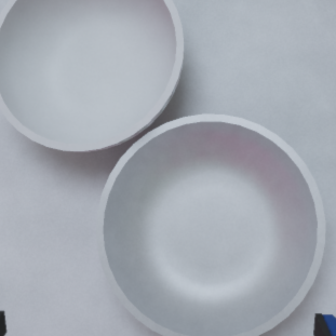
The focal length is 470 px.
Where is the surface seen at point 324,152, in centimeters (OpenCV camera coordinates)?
(6.7, -0.6, 19.9)

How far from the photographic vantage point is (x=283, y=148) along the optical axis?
18.1 cm

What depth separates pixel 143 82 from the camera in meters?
0.215

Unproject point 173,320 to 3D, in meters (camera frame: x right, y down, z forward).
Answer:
(0.002, 0.060, 0.185)

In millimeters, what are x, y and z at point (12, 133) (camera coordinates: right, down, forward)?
(-73, -16, 228)

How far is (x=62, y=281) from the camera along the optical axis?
0.696ft

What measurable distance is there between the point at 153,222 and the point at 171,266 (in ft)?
0.065

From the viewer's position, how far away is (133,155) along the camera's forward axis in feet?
0.635

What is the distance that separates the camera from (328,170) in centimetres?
19.7

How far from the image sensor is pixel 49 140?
195 mm

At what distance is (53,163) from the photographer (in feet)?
0.728

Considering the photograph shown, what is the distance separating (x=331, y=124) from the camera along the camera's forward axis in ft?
0.656

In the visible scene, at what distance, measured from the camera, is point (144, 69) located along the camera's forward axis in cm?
21.6
